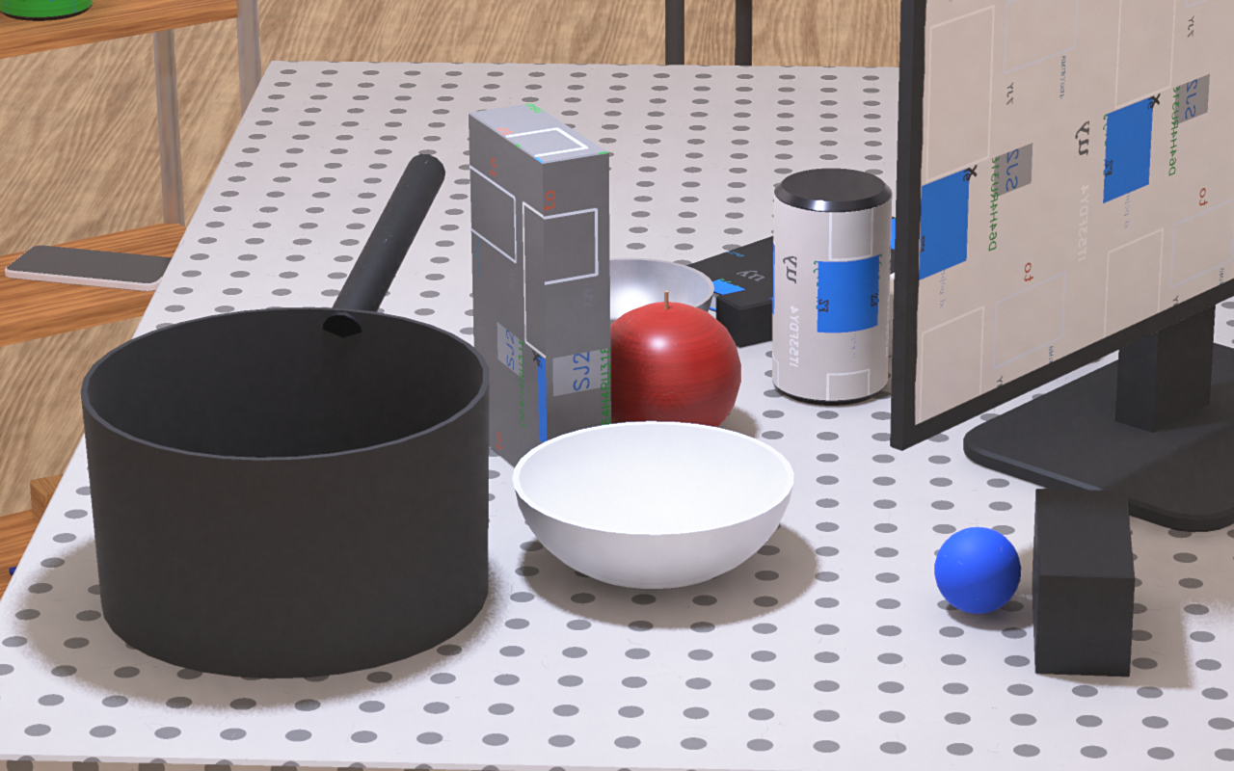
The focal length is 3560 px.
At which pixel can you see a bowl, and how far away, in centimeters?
(653,497), 185.9 centimeters

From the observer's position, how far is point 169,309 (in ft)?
7.083

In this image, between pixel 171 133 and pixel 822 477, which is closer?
pixel 822 477

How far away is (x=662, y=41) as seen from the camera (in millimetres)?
5893

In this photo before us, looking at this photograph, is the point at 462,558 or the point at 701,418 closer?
the point at 462,558

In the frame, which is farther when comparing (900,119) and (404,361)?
(404,361)

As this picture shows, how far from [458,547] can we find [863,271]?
361 millimetres

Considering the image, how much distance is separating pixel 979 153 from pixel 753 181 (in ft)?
2.100

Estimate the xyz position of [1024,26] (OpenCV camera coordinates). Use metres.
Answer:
(0.199, -0.176, 1.741)

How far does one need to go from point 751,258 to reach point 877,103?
37.0 cm

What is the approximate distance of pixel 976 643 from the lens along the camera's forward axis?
1730 millimetres

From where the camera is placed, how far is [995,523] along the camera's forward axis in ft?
6.102

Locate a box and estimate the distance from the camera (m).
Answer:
(1083, 583), 1.678 m

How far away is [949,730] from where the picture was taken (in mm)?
1646

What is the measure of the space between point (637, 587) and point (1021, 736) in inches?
9.07

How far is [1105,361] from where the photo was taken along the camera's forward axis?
2.070m

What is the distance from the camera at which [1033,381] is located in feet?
5.999

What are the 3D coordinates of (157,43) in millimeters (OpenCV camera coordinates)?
(-435, -324, 3372)

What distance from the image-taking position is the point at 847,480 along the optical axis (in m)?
1.914
